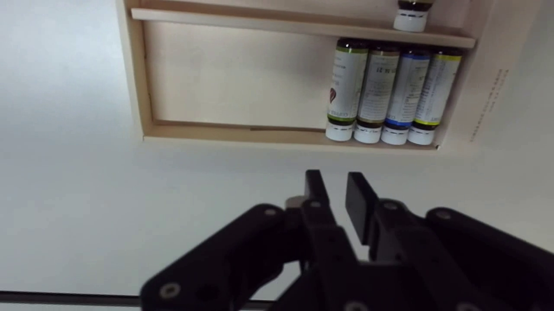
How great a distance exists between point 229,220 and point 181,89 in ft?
0.47

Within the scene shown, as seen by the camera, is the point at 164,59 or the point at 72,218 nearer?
the point at 164,59

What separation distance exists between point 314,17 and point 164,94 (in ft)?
0.43

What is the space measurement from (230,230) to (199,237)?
248 mm

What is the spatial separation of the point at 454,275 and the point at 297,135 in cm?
20.4

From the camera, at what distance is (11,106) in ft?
0.83

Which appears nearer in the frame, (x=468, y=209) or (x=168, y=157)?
(x=168, y=157)

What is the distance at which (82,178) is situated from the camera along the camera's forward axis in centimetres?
29.0

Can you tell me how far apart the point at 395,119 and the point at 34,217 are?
1.126 ft

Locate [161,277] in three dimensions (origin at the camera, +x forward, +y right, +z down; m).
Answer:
(0.087, -0.032, 0.033)

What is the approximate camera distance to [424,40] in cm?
22.9

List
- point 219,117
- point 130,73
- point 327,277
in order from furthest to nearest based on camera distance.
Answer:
point 219,117, point 130,73, point 327,277

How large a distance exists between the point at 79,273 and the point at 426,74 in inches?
15.49

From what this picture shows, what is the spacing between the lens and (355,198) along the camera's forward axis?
0.511ft

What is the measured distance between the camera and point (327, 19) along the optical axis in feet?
0.78

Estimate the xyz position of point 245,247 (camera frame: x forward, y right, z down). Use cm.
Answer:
(10.0, -1.1, 2.9)

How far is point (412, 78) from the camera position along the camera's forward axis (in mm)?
242

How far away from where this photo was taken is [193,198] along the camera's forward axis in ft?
1.03

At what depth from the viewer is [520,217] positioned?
0.37 m

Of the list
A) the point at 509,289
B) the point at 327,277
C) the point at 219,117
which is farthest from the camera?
the point at 219,117

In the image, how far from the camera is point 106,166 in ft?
0.94

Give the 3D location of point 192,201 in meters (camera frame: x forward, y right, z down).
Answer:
(0.314, -0.085, 0.044)

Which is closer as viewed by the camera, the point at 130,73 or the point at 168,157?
the point at 130,73
